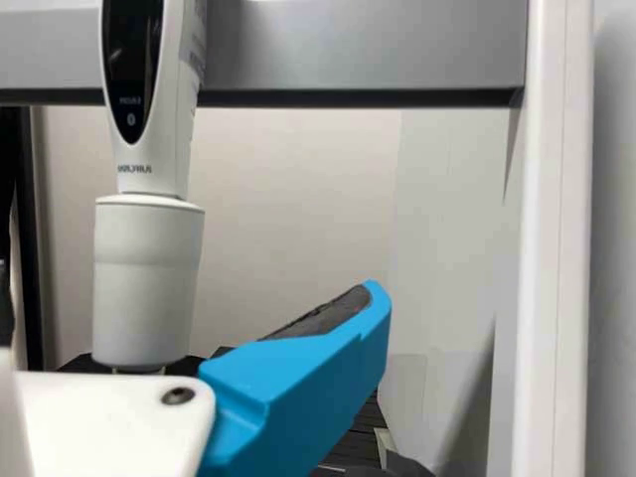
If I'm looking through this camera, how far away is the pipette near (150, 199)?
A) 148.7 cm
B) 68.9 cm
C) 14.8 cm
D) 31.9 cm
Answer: C
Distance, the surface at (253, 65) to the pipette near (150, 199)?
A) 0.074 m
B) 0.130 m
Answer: A
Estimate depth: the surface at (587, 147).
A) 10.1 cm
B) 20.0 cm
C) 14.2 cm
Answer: C
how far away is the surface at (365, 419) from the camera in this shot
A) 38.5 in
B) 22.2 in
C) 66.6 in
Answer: B
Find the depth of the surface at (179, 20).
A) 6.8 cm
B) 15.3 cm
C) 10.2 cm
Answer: B
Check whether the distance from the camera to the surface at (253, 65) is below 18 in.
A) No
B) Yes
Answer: B
